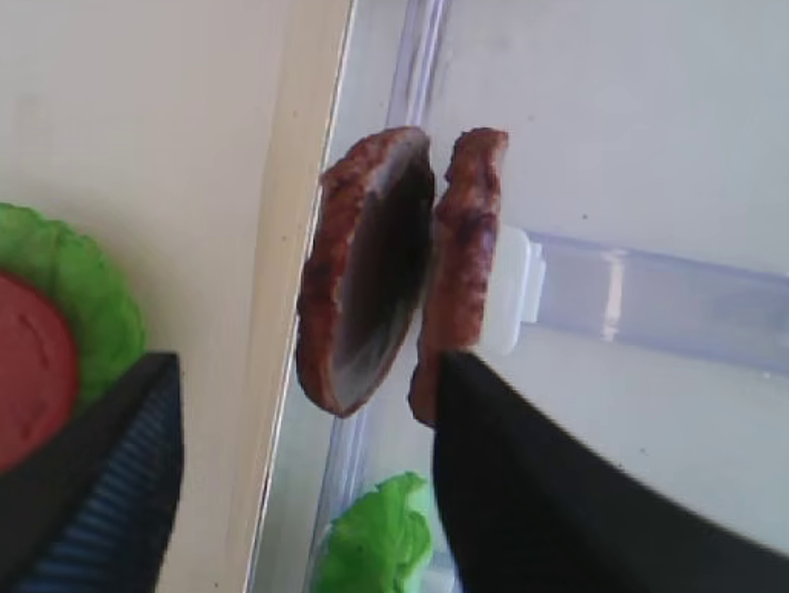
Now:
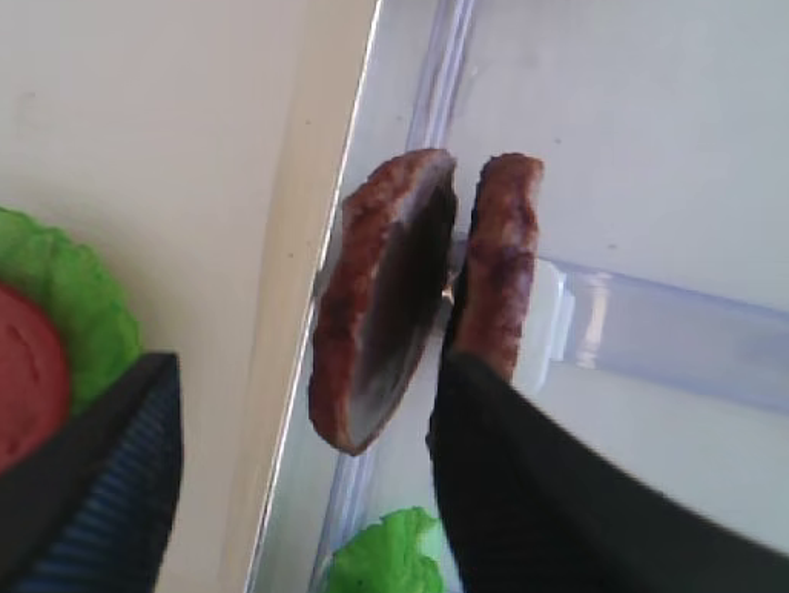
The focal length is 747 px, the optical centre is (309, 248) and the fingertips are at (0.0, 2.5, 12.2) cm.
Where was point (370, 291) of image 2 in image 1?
[347, 256]
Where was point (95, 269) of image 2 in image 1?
[98, 258]
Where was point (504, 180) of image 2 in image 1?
[470, 151]
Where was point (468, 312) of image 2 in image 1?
[438, 272]
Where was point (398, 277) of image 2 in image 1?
[375, 245]
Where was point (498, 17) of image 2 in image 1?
[470, 3]
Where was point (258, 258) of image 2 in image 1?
[252, 242]
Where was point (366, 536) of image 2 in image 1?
[363, 504]
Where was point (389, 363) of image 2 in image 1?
[375, 332]
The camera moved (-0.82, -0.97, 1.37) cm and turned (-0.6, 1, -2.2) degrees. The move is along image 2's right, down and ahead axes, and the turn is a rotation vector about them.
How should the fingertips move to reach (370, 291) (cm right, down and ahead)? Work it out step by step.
Same point in image 1: (347, 256)
Lens distortion: small
With the camera's turn undone = (347, 256) rotated by (0.6, -1, 2.2) degrees = (334, 249)
Disparity in y = 249 - 291 = -42 px
Pixels from centre = 249 - 248 = 1 px
Depth = (focal length × move down - pixels from centre × move ahead) / disparity = (747 × (-0.97) - 1 × 1.37) / (-42) = (-724.59 - 1.37) / (-42) = -725.96 / (-42) = 17.3 cm
Right of the camera = (x - centre x) × depth / focal length = (370 - 309) × 17.3 / 747 = 1.4 cm
Down from the camera = (y - centre y) × depth / focal length = (291 - 248) × 17.3 / 747 = 1.0 cm
From the fingertips = (right, down, depth) - fingertips = (1.4, 1.0, 17.3) - (0.0, 2.5, 12.2) = (1.4, -1.5, 5.1) cm
Would closing now pinch that exact spot? no
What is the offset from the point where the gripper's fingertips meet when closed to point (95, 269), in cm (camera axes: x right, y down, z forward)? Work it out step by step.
Same point in image 1: (98, 258)
Lens distortion: small
With the camera's turn undone = (98, 258) rotated by (0.6, -1, 2.2) degrees = (84, 242)
Disparity in y = 242 - 269 = -27 px
Pixels from centre = 242 - 248 = -6 px
Depth = (focal length × move down - pixels from centre × move ahead) / disparity = (747 × (-0.97) - (-6) × 1.37) / (-27) = (-724.59 - (-8.22)) / (-27) = -716.37 / (-27) = 26.5 cm
Right of the camera = (x - centre x) × depth / focal length = (95 - 309) × 26.5 / 747 = -7.6 cm
Down from the camera = (y - centre y) × depth / focal length = (269 - 248) × 26.5 / 747 = 0.7 cm
From the fingertips = (right, down, depth) - fingertips = (-7.6, 0.7, 26.5) - (0.0, 2.5, 12.2) = (-7.6, -1.8, 14.3) cm
Would closing now pinch that exact spot? no
